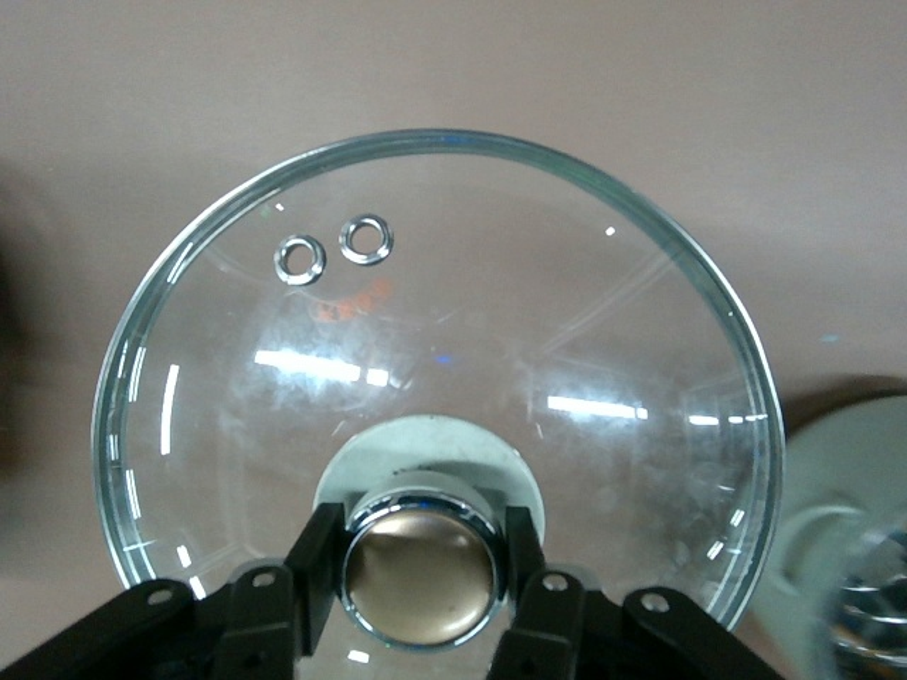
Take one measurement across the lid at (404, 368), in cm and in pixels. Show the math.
Physical size ≈ 22.8 cm
Edge pixels: (108, 352), (773, 388)
Size in the image = √((773 − 108)² + (388 − 352)²) = 666 px
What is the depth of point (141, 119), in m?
0.426
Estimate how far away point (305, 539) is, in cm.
13.6
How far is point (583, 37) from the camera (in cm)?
39.1
